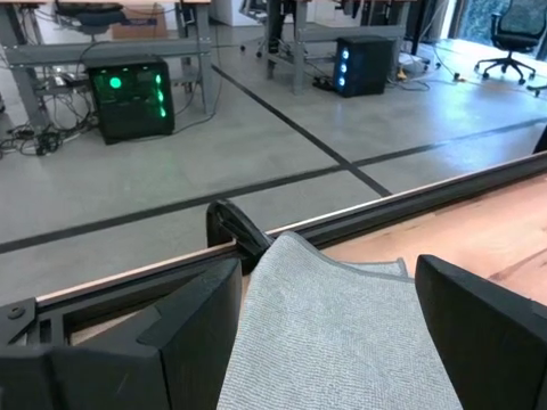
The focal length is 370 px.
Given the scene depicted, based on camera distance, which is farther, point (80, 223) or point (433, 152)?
point (433, 152)

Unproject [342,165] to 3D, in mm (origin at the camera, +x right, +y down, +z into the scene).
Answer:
(418, -237, 2214)

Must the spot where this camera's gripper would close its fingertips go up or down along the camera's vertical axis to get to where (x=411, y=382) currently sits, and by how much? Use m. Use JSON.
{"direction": "down", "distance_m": 0.087}

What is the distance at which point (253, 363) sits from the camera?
218 mm

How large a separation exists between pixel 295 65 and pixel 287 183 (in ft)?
5.480

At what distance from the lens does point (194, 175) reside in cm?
209.4

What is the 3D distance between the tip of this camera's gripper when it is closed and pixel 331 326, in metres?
0.154

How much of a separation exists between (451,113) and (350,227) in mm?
3136

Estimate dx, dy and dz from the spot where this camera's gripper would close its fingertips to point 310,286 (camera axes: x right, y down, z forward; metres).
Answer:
(0.012, 0.041, 0.167)

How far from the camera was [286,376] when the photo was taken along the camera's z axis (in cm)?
21.2

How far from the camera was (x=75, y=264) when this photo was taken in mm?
1513

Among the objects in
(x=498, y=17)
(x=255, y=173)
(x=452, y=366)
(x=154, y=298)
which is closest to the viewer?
(x=452, y=366)

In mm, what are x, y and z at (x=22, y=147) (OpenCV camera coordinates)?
(-1554, -356, 2358)

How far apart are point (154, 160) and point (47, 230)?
73.7 centimetres

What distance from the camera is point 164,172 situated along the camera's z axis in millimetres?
2130

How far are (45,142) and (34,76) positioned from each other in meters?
0.391

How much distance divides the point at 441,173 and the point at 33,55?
96.57 inches

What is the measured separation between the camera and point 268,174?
6.921 feet

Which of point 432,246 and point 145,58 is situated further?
point 145,58

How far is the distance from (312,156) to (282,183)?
0.398 meters

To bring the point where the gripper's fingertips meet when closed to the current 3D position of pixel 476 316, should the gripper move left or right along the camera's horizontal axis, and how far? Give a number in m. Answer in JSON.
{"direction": "right", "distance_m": 0.026}

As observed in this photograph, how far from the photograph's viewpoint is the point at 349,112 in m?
2.968

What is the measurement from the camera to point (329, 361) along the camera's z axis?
22.3 cm

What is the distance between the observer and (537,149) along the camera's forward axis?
24.94 inches

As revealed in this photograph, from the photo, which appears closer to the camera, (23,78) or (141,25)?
(23,78)

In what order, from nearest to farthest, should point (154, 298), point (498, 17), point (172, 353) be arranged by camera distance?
1. point (172, 353)
2. point (154, 298)
3. point (498, 17)

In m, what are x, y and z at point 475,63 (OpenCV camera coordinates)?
(2.491, -1.747, 4.399)
